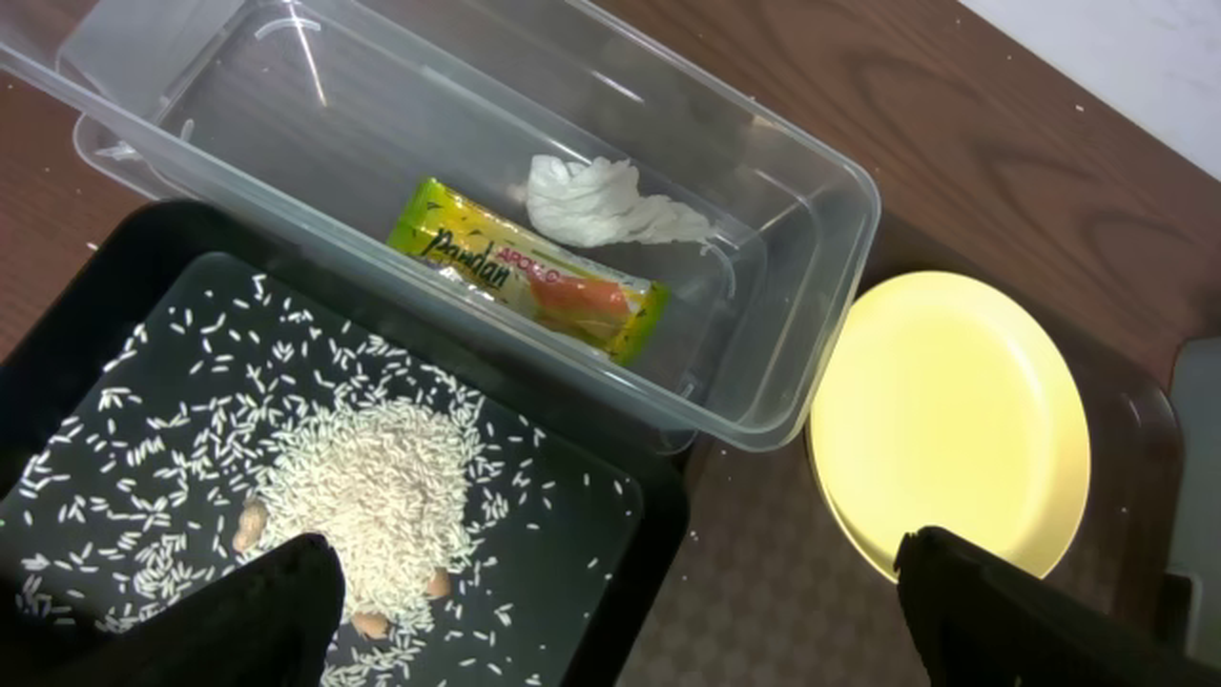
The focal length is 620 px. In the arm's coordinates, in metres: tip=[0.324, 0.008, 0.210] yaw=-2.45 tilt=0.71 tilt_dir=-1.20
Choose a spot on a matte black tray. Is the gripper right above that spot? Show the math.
Matte black tray: at (176, 264)
Spot straight below the gripper: (497, 503)
Offset right in the picture: about -0.151 m
Offset up in the picture: about 0.107 m
Picture right, in the arm's axes = (cos(yaw), sin(yaw)) = (cos(-2.45), sin(-2.45)) = (-0.770, -0.638)
Picture up, in the arm's axes = (-sin(yaw), cos(yaw)) = (0.638, -0.770)
Move = offset right * picture right + offset up * picture up = -0.151 * (-0.770, -0.638) + 0.107 * (0.638, -0.770) = (0.185, 0.014) m
Goal = tip + move = (0.324, 0.008) + (0.185, 0.014) = (0.509, 0.022) m
Length of the move = sqrt(0.185^2 + 0.014^2) = 0.186 m
Lined up (within 0.02 m)? 0.186 >= 0.02, so no
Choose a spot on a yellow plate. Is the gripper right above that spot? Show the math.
Yellow plate: at (947, 418)
Spot straight below the gripper: (497, 503)
Offset right in the picture: about 0.260 m
Offset up in the picture: about 0.048 m
Picture right, in the arm's axes = (cos(yaw), sin(yaw)) = (cos(-2.45), sin(-2.45)) = (-0.770, -0.638)
Picture up, in the arm's axes = (-sin(yaw), cos(yaw)) = (0.638, -0.770)
Move = offset right * picture right + offset up * picture up = 0.260 * (-0.770, -0.638) + 0.048 * (0.638, -0.770) = (-0.170, -0.203) m
Goal = tip + move = (0.324, 0.008) + (-0.170, -0.203) = (0.154, -0.195) m
Length of the move = sqrt((-0.170)^2 + (-0.203)^2) = 0.265 m
Lined up (within 0.02 m)? 0.265 >= 0.02, so no
